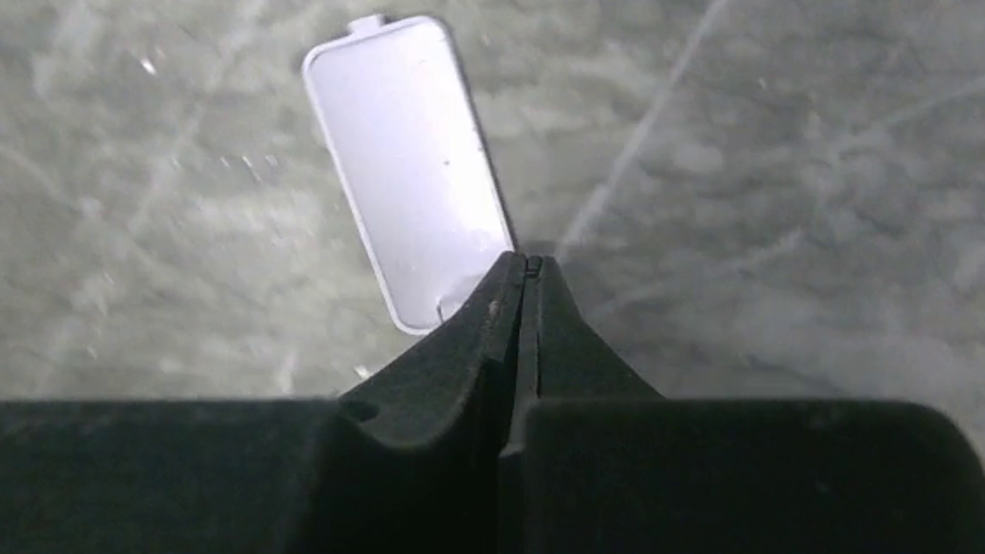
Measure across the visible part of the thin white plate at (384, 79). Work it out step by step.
Real size ≈ 2.9 cm
Edges: (346, 193), (482, 143)
Size in the image = √((482 − 346)² + (193 − 143)²) = 145 px
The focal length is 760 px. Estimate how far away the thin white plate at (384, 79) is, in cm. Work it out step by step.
Distance = focal length × real size / size in the image = 760 × 2.9 / 145 = 15.2 cm
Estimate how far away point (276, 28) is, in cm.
14.5
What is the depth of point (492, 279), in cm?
12.5
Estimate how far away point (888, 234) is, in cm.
15.3
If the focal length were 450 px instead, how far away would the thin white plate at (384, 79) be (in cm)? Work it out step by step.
Distance = focal length × real size / size in the image = 450 × 2.9 / 145 = 9.0 cm
